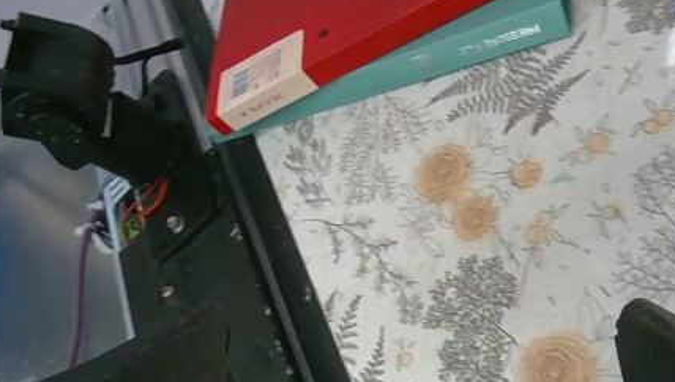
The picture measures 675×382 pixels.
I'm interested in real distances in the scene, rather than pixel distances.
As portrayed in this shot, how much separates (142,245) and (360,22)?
265 mm

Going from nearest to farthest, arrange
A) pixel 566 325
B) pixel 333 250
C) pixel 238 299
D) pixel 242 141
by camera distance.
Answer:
1. pixel 566 325
2. pixel 333 250
3. pixel 238 299
4. pixel 242 141

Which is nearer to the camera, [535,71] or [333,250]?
[535,71]

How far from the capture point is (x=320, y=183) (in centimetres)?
48.9

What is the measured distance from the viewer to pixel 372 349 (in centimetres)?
40.2

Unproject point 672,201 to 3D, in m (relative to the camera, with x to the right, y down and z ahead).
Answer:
(0.167, 0.005, 0.322)

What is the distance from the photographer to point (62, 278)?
2.138 ft

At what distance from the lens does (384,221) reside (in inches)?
17.21

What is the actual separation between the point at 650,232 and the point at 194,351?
26.7cm

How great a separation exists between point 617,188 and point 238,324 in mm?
270

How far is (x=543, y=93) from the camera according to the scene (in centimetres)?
39.9

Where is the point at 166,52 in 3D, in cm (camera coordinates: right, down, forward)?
(-15.6, -12.7, 66.6)

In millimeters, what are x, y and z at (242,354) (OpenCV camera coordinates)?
(-63, 111, 467)

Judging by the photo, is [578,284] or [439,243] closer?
[578,284]

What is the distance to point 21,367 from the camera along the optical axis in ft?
2.078

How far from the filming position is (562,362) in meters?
0.326

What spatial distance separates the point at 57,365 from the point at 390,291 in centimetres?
33.7

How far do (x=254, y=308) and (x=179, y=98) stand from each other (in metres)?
0.252

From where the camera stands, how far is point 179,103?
0.643 m

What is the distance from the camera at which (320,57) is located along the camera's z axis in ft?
1.571

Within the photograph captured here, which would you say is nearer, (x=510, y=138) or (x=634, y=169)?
(x=634, y=169)

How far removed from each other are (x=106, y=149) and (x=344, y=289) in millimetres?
232

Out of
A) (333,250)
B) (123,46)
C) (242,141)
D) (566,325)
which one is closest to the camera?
(566,325)
